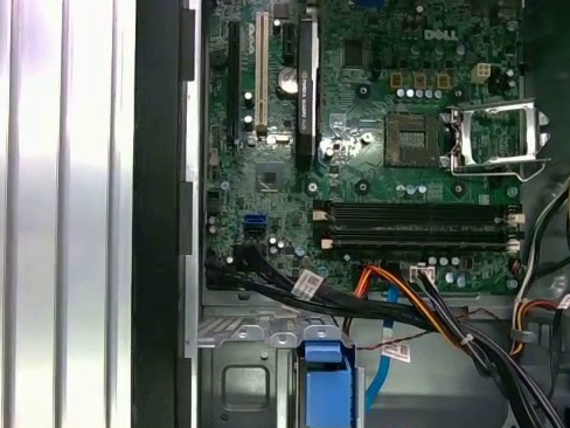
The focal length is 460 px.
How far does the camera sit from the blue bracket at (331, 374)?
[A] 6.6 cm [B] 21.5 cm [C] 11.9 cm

[B] 21.5 cm

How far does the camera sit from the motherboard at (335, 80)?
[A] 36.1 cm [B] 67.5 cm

[A] 36.1 cm

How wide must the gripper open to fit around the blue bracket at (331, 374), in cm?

2.1 cm.

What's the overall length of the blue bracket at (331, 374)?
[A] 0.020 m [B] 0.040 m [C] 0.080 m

[B] 0.040 m

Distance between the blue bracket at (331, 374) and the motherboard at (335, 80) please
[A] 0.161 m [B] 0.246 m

[B] 0.246 m

